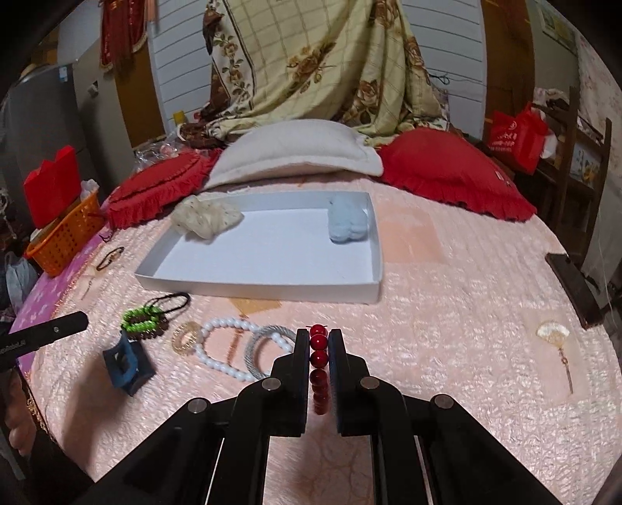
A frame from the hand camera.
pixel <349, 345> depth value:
221 mm
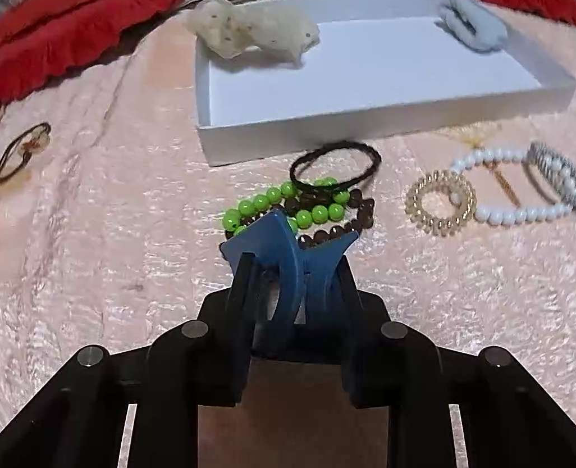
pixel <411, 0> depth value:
324 mm
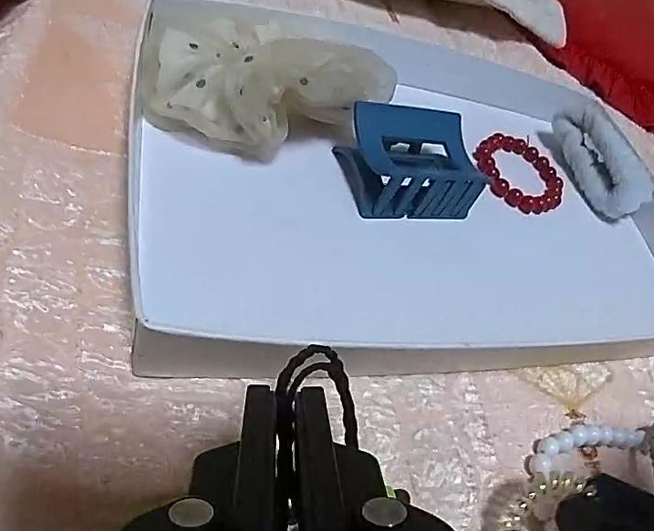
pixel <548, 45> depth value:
480 mm
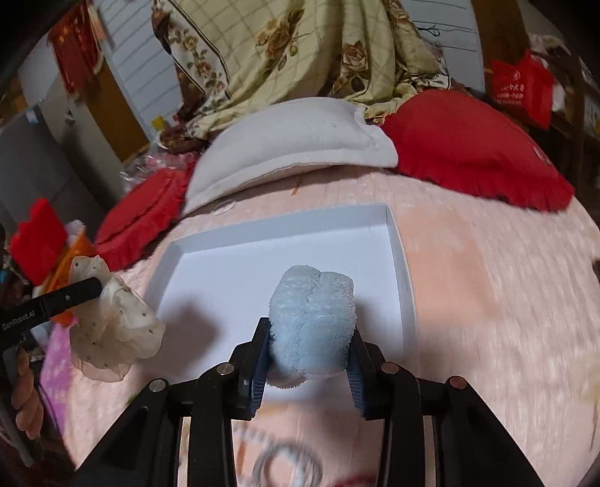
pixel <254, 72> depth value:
620 mm
